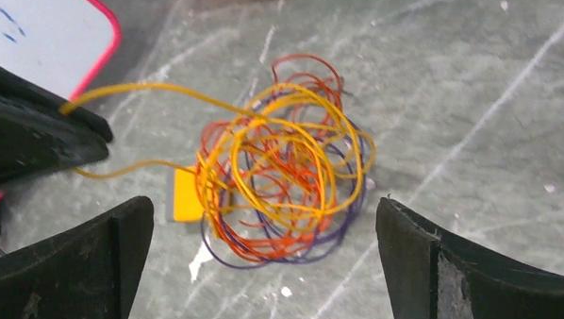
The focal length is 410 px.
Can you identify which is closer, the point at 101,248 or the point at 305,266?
the point at 101,248

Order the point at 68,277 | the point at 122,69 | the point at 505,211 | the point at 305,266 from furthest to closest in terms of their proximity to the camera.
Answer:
the point at 122,69 → the point at 305,266 → the point at 505,211 → the point at 68,277

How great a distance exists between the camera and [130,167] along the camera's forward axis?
39.5 cm

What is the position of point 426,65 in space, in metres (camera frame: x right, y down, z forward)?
(0.091, -0.059, 0.256)

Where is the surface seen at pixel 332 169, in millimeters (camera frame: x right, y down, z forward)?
(33, 7, 271)

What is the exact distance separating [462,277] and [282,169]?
0.689ft

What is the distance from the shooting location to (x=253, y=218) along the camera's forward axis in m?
0.308

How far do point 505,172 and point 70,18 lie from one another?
0.366m

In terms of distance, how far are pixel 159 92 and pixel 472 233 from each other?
0.294m

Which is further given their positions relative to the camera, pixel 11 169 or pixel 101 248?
pixel 11 169

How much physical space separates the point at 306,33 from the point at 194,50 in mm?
117

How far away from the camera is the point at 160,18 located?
15.92 inches

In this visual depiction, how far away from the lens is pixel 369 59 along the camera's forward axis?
0.278 m

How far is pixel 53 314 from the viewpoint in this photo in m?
0.083

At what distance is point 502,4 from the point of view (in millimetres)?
238

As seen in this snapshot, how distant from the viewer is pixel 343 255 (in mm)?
266

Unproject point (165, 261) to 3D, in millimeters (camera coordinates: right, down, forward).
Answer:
(-100, 88, 350)

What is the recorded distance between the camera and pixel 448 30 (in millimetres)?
253

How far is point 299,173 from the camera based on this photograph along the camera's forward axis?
282mm

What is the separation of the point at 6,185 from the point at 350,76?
0.211 m

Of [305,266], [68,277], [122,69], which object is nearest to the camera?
[68,277]

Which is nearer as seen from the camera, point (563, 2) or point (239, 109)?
point (563, 2)

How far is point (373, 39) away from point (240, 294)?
0.677 feet
